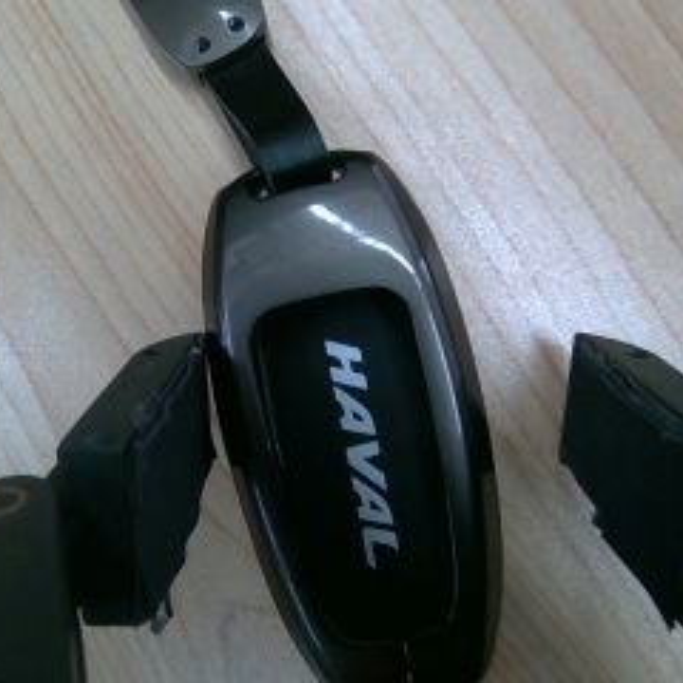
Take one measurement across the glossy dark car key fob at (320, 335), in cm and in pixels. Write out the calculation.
Real size ≈ 3.9 cm
Endpoints: (209, 359), (457, 307)
Apparent size = √((457 − 209)² + (359 − 307)²) = 253 px
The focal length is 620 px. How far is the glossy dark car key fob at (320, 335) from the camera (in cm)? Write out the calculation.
Depth = focal length × real size / apparent size = 620 × 3.9 / 253 = 9.6 cm
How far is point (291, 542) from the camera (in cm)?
9.7
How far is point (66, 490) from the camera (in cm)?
6.5
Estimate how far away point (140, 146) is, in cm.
11.6
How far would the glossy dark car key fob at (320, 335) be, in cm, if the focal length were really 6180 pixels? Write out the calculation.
Depth = focal length × real size / apparent size = 6180 × 3.9 / 253 = 95.3 cm
